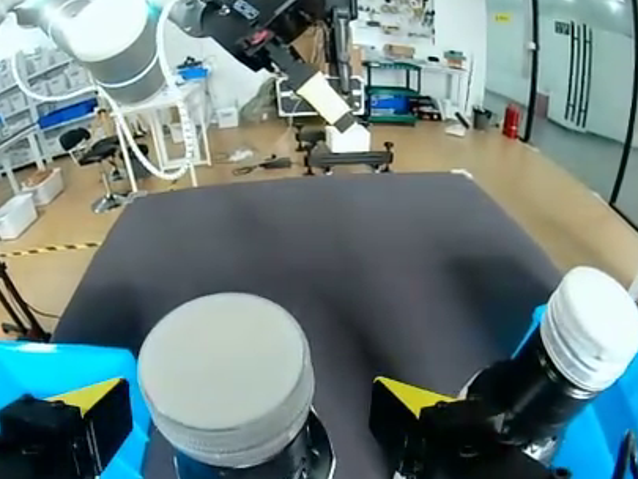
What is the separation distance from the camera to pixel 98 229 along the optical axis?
6.075 feet

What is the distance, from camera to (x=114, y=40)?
275 mm

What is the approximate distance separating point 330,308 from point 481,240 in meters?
0.266

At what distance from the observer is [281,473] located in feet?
0.258

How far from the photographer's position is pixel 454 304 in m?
0.352

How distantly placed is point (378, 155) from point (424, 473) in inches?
97.95

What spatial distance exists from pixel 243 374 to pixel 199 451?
2.2 cm

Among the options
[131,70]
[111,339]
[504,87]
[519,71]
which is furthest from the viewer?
[504,87]

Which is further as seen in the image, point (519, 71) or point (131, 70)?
point (519, 71)

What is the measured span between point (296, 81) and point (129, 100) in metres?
0.291

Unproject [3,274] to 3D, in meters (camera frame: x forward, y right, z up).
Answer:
(0.840, -1.186, -0.108)

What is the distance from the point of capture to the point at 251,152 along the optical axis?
113.66 inches

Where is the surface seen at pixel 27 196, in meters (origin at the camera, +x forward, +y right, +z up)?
(1.899, -2.291, 0.418)

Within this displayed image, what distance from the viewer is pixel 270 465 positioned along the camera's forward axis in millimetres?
73

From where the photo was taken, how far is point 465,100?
3975 millimetres

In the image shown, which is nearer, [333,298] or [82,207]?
[333,298]

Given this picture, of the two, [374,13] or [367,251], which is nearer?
[367,251]

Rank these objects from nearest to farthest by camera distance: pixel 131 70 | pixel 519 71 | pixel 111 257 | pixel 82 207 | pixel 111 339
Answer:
pixel 111 339, pixel 131 70, pixel 111 257, pixel 82 207, pixel 519 71

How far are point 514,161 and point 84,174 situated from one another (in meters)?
4.335

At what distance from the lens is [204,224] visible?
47.5 centimetres

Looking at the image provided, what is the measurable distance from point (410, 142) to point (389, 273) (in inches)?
119.80

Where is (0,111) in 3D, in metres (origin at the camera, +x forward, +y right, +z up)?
(2.676, -4.120, 1.923)

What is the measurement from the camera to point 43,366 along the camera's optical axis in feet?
0.643
